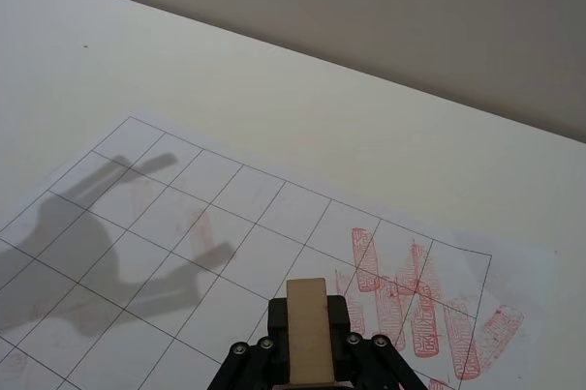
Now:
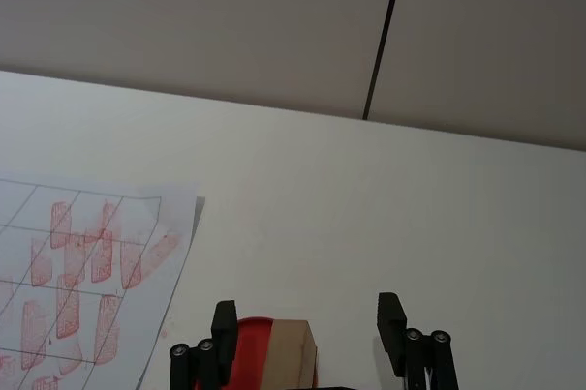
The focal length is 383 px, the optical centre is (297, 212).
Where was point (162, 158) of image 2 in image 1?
[483, 197]
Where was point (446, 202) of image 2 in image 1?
out of view
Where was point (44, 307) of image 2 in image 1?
hidden
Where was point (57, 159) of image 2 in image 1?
[354, 171]
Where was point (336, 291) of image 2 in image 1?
out of view
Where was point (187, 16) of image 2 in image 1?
[560, 20]
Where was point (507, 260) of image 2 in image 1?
out of view
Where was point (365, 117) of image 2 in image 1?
out of view
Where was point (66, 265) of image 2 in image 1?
[377, 320]
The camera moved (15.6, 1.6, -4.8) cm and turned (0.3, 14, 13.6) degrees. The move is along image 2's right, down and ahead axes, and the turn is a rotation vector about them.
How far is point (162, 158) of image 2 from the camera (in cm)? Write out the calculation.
Same point in image 1: (483, 197)
Lens distortion: small
Without the rotation = (483, 197) rotated by (-0.3, -14, -13.6) degrees = (371, 171)
Shift in x = 371 - 162 = 209 px
Pixels from centre = 371 - 297 = 74 px
Depth = (focal length * move right - pixels from centre * move ahead) / shift = (383 * 15.6 - 74 * (-4.8)) / 209 = (5974.8 - (-355.2)) / 209 = 6330 / 209 = 30.3 cm
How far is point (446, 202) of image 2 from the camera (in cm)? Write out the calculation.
Same point in image 1: out of view, so can't triangulate
Depth: about 29.1 cm
